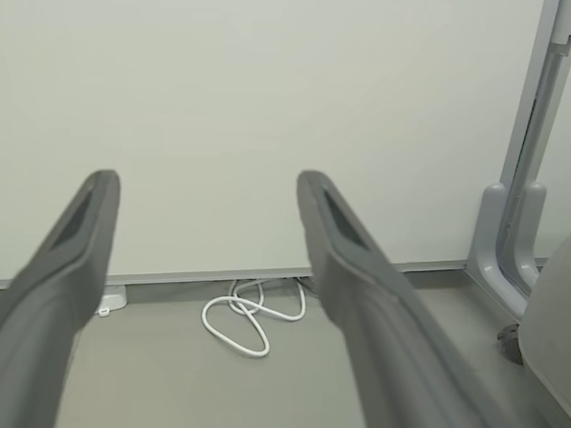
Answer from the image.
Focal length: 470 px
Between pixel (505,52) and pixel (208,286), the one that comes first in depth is pixel (505,52).
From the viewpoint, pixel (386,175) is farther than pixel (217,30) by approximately 18.0 centimeters.
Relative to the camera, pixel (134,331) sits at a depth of 82.8 centimeters.
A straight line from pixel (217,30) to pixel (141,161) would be 24.6 centimeters long.
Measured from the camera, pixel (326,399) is 75.3 centimeters away.
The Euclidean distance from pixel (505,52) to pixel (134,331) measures 78.2 centimeters.
